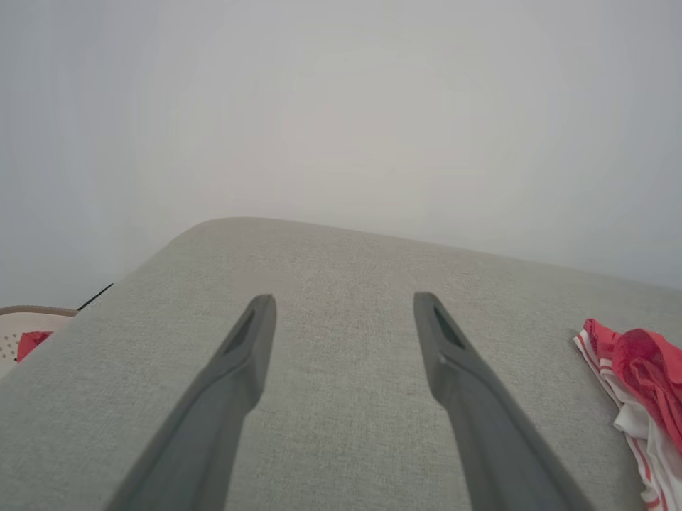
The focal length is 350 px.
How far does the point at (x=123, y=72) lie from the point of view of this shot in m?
0.646 m
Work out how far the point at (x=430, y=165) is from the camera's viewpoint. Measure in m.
0.649 m
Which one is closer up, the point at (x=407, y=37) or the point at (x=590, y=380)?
The point at (x=590, y=380)
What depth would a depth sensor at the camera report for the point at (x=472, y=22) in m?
0.521 m
